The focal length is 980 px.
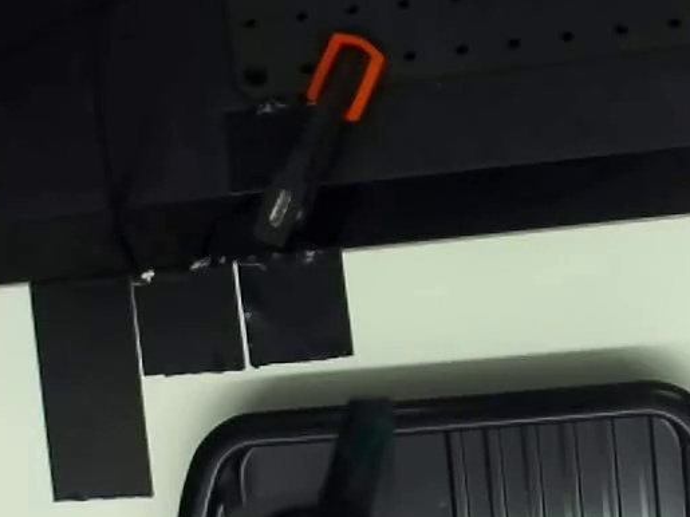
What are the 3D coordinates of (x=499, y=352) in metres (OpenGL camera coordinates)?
(0.069, -0.042, -0.430)

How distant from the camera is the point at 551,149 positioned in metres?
0.445

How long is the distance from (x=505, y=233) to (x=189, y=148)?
0.159 meters

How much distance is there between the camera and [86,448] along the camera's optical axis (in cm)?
47.0

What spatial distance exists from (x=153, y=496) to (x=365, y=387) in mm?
112

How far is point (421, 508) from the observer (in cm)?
42.2

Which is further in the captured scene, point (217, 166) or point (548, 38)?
point (217, 166)

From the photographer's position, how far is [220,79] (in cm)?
47.9

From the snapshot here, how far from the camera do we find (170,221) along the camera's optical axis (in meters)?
0.501

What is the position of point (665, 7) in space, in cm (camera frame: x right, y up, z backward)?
(14.3, 11.2, -43.0)

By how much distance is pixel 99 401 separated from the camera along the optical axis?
467 millimetres

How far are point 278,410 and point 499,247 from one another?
0.125 meters

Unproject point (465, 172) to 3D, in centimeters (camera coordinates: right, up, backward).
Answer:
(5.8, 4.1, -46.6)

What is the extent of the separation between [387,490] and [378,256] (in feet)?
0.339

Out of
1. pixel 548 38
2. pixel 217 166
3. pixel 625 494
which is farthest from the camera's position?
pixel 217 166

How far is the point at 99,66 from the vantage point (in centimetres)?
49.2

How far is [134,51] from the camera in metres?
0.488

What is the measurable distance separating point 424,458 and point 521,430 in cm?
4.4

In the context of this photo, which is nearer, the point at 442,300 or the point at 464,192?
the point at 442,300

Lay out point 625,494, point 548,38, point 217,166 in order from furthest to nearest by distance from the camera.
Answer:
point 217,166
point 548,38
point 625,494

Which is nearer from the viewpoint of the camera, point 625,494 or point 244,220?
point 625,494

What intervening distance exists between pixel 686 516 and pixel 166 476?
23.5cm

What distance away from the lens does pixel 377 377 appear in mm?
441
